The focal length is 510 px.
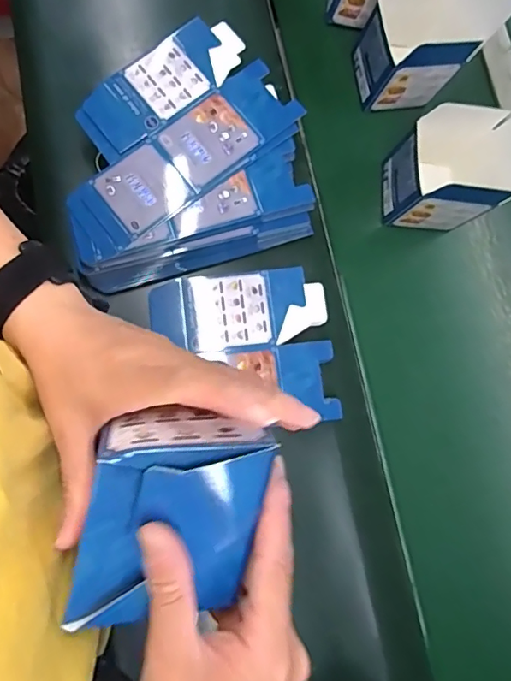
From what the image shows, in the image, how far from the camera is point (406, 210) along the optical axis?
546mm

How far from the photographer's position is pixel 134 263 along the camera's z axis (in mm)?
508

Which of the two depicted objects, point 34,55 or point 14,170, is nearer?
point 34,55

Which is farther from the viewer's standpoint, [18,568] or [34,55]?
[34,55]

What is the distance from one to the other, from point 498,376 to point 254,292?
0.934 ft

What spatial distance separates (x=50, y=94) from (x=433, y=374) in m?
0.554

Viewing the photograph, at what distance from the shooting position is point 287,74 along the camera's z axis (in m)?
0.583

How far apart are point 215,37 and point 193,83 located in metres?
0.057

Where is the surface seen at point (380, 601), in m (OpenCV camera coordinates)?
(0.131, 0.274, 0.610)

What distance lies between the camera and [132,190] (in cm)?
49.0

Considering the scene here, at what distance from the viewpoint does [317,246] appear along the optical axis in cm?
57.8

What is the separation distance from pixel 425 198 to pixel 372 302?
0.160 meters

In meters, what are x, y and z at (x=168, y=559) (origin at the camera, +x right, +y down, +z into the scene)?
(-0.039, 0.092, 0.232)

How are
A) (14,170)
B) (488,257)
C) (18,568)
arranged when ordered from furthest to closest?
1. (14,170)
2. (488,257)
3. (18,568)

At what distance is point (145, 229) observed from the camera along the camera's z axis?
0.489m

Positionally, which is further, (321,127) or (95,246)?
(321,127)

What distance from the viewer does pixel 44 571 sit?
0.248 meters

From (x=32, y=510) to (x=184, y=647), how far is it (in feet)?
0.296

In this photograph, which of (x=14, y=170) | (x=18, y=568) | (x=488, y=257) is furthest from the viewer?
(x=14, y=170)

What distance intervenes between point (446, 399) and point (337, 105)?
1.204ft

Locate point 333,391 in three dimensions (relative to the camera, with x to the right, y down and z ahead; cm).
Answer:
(8.1, 4.9, 57.0)

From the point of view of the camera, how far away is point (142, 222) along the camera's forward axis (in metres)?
0.490

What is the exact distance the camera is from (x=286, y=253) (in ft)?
1.858
